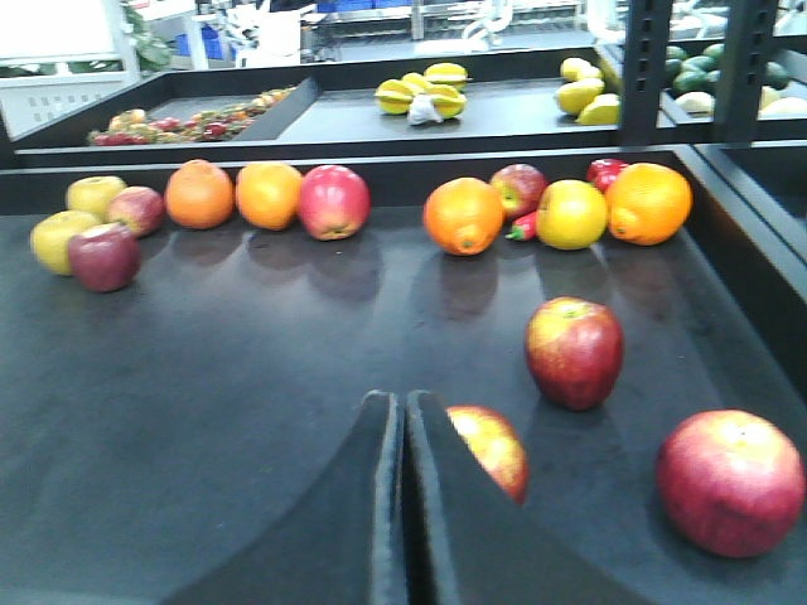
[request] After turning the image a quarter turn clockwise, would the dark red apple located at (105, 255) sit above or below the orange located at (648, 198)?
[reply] Above
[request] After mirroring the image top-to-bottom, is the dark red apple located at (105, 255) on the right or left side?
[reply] Left
